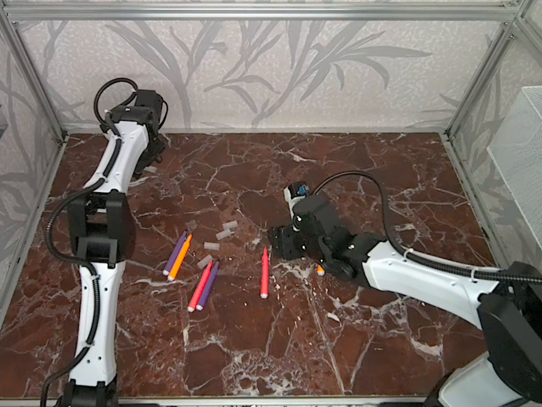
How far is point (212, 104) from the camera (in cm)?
120.3
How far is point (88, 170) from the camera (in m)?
1.151
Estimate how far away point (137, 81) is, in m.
1.147
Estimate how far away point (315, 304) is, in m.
0.905
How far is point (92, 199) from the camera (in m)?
0.679
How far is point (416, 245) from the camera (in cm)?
100.1
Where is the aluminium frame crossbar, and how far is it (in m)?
(493, 13), 0.969 m
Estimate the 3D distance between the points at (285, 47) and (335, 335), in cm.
69.7
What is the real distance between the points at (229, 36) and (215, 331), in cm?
69.5
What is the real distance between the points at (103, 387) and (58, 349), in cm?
24.2
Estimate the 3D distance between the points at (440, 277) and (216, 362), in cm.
49.3
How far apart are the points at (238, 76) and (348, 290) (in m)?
0.615
